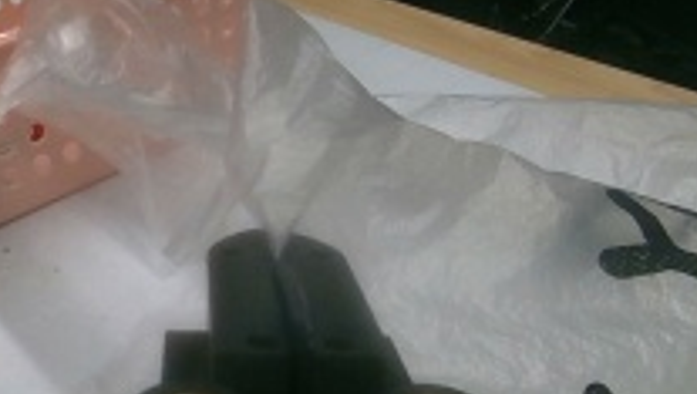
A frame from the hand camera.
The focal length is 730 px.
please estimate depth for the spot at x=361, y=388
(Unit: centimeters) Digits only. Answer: 7.9
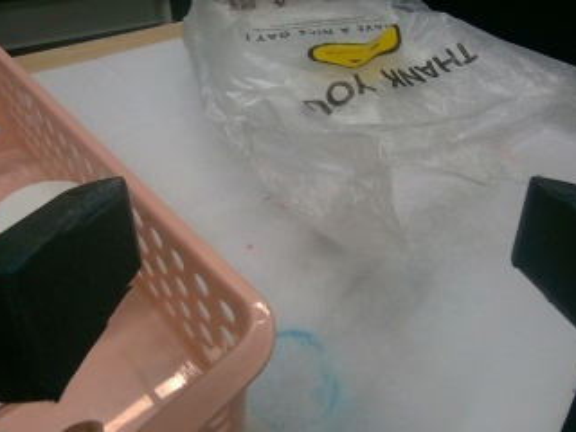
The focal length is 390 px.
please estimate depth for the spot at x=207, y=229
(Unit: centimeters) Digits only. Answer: 25.5
